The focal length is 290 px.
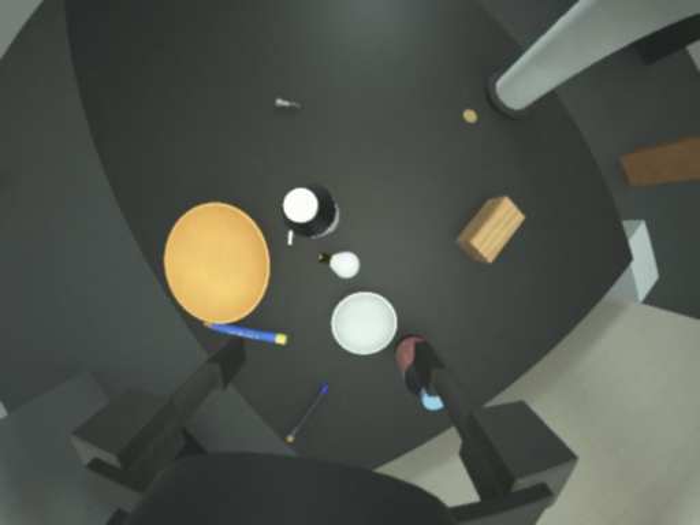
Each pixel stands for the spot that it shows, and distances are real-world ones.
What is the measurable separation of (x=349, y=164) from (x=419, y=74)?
7.82 inches

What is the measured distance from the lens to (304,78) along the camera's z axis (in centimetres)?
39.9

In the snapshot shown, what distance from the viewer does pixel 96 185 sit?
3.663 ft

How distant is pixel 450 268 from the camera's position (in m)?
0.427

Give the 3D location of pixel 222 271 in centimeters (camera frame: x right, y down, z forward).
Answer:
(-19.9, 1.4, 42.4)

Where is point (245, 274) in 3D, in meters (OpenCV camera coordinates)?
(-0.159, 0.018, 0.424)

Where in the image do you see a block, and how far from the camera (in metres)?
[490, 229], 0.363 metres

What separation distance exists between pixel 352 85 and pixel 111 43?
618 millimetres

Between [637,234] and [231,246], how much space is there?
157.2cm

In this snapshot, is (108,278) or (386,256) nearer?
(386,256)

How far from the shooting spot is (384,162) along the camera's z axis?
41.2 cm

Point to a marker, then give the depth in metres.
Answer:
(248, 332), 0.422 metres

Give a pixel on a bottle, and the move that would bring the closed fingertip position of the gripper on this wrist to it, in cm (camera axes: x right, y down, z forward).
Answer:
(306, 209), offset (-2.7, -9.7, 10.4)

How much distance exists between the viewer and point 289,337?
43.7 centimetres

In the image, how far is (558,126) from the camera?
0.402 m

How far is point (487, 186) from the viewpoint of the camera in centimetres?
41.5

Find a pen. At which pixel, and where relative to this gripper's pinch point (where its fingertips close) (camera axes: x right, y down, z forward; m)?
(308, 413), offset (-0.058, 0.203, 0.286)

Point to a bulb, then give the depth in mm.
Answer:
(341, 263), 392 mm

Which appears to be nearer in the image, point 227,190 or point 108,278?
point 227,190

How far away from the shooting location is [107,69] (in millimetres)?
387

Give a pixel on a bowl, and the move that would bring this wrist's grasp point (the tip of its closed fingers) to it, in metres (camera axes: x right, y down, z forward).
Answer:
(364,323), offset (0.034, 0.041, 0.278)

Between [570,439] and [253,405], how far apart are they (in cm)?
59.2
